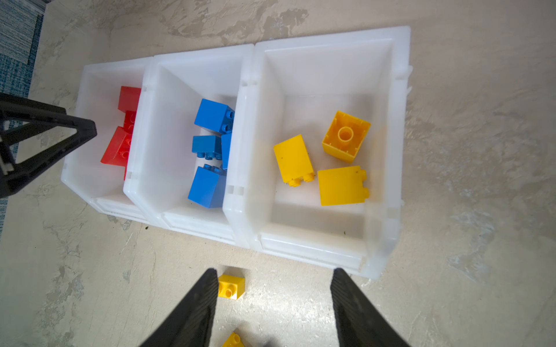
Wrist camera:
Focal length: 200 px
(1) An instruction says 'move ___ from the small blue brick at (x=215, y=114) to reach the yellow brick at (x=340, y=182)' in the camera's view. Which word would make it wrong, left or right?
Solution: left
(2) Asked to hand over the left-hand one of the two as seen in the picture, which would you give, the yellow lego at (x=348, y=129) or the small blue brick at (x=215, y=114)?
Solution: the small blue brick
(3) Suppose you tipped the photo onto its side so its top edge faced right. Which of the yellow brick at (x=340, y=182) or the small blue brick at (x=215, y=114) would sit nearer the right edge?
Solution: the small blue brick
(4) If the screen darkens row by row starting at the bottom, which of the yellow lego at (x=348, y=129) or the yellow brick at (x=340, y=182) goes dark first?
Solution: the yellow brick
